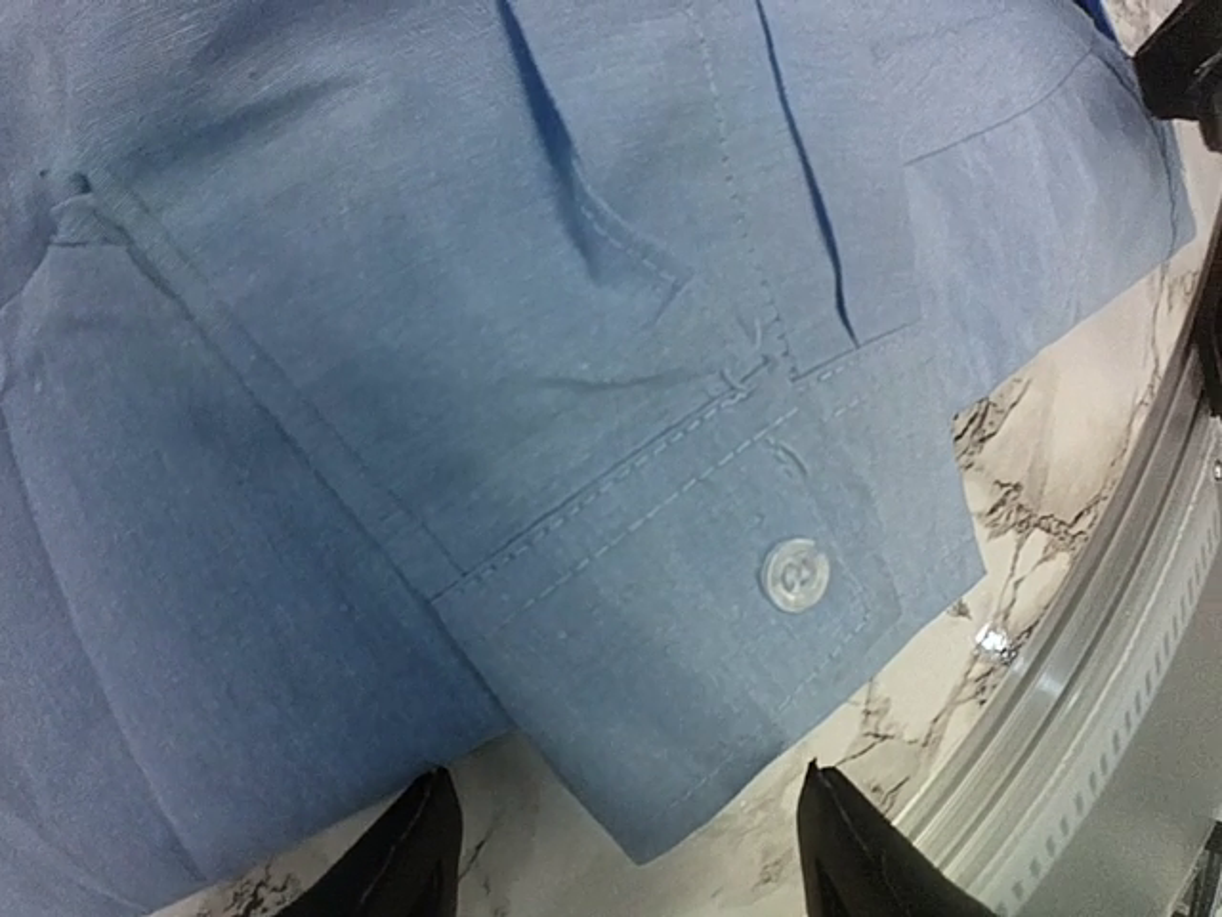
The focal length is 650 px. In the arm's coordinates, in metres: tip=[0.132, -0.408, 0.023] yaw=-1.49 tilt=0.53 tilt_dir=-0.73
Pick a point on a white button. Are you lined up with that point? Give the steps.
White button: at (795, 577)
Spot straight below the gripper: (629, 806)
Gap right in the image ≈ 0.029 m
Gap up in the image ≈ 0.035 m
Image right, in the arm's axes = (cos(yaw), sin(yaw)) = (cos(-1.49), sin(-1.49)) = (0.081, -0.997)
Image up, in the arm's axes = (-sin(yaw), cos(yaw)) = (0.997, 0.081)
Move = gap right × image right + gap up × image up = 0.029 × (0.081, -0.997) + 0.035 × (0.997, 0.081) = (0.037, -0.026) m
New position = tip + move = (0.132, -0.408) + (0.037, -0.026) = (0.169, -0.434) m
Length of the move = √(0.037² + (-0.026)²) = 0.045 m
Lined up (within 0.02 m)? 0.045 ≥ 0.02, so no
